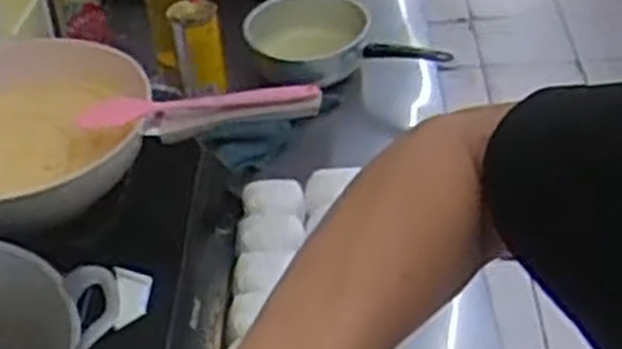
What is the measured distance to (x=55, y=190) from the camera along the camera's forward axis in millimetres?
926

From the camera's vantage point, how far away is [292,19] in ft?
4.546

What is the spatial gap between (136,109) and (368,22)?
511 millimetres

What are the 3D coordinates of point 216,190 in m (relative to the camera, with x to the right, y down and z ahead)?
(-0.108, 0.018, 1.076)

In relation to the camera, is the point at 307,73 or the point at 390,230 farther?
the point at 307,73

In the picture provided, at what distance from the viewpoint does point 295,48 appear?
4.461 feet

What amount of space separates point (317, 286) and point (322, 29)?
39.85 inches

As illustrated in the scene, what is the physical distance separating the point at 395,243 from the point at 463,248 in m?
0.034

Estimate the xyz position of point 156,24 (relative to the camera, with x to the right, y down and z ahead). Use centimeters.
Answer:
(-24.5, -23.8, 146.8)

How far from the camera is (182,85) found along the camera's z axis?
1390mm

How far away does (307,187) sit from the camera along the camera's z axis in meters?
1.143

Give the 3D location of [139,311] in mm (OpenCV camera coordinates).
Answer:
(-172, 138, 939)

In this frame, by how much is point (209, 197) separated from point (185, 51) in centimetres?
33.3

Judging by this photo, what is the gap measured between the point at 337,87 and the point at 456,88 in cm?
59.8

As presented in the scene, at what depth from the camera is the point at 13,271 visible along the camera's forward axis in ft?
2.769

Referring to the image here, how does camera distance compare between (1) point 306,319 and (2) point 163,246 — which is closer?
(1) point 306,319

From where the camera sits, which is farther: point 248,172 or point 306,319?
point 248,172

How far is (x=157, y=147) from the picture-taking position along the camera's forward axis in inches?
39.31

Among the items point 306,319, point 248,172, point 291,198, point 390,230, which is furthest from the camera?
point 248,172

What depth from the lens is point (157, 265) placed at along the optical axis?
3.294 ft

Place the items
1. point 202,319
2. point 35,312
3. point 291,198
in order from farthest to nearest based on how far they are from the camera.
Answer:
point 291,198 → point 202,319 → point 35,312

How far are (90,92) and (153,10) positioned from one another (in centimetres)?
39.5

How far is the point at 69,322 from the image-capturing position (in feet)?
2.644
